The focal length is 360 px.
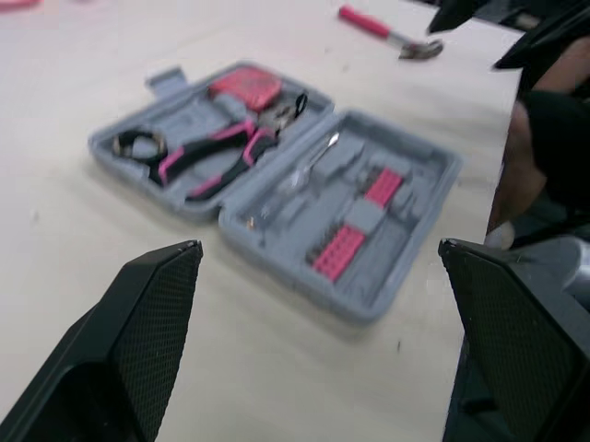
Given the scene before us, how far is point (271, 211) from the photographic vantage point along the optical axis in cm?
25.2

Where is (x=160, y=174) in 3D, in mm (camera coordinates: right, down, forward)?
(-94, -34, 254)

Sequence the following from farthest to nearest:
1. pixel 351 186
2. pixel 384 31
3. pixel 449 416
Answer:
1. pixel 384 31
2. pixel 351 186
3. pixel 449 416

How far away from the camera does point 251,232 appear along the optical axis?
22.8 centimetres

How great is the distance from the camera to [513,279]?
0.232 feet

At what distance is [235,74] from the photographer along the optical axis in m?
0.363

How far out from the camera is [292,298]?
21.8 cm

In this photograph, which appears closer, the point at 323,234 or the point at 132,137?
the point at 323,234

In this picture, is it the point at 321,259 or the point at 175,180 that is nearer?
the point at 321,259

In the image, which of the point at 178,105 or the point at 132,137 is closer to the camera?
the point at 132,137

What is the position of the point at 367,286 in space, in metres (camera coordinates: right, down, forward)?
(0.045, 0.040, 0.223)

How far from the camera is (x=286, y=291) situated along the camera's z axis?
0.221 m

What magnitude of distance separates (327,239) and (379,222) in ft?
0.136

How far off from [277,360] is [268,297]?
38mm

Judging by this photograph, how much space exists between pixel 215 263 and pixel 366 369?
0.362 feet

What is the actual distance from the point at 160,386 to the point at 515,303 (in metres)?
0.073

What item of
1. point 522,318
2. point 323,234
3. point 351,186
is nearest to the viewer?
point 522,318

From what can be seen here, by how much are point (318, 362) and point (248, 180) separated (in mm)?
134

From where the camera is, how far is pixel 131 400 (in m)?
0.062

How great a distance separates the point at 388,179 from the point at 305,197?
0.070 metres

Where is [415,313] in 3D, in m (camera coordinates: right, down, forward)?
(0.075, 0.057, 0.225)

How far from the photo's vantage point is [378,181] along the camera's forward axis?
0.281 meters

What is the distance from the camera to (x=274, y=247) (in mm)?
233
